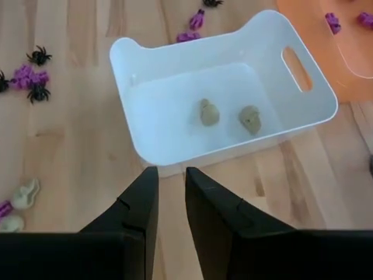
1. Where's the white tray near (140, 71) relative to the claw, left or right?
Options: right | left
left
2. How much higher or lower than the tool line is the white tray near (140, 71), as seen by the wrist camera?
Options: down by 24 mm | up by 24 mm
up by 24 mm
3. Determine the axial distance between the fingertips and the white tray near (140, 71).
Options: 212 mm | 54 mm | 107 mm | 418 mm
212 mm
